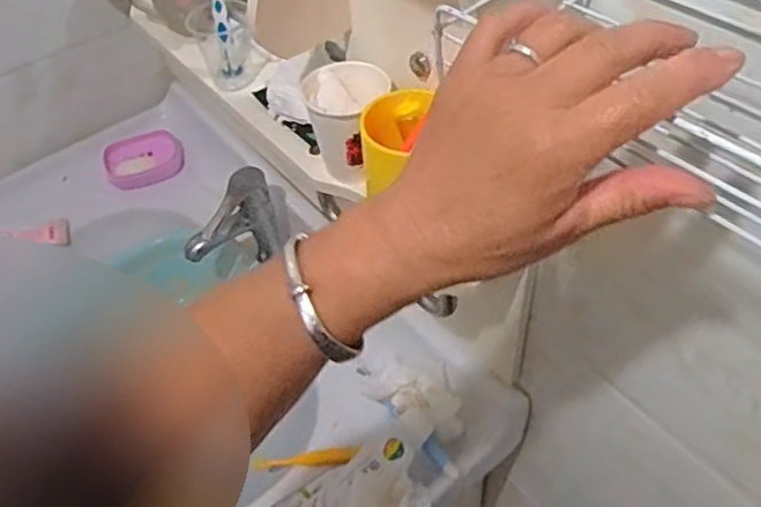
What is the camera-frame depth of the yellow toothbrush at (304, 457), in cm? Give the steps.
Edge pixels: (251, 464), (357, 454)
Physical size across the view: about 11.6 cm
Size in pixels = sqrt((357 - 251)^2 + (464 - 454)^2) = 106 px
Focal length: about 690 px
Depth = focal length * physical size / size in pixels = 690 * 11.6 / 106 = 75.5 cm
